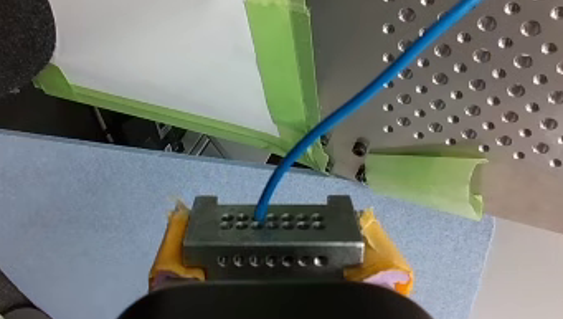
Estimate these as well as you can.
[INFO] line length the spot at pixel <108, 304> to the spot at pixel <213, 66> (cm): 47.8
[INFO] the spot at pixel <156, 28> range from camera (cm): 37.3
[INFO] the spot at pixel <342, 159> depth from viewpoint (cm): 38.8
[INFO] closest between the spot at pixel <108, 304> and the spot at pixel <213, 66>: spot at pixel <213, 66>
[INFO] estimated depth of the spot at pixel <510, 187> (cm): 33.4
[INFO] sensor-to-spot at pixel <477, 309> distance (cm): 47.2
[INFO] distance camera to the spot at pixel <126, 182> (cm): 48.6
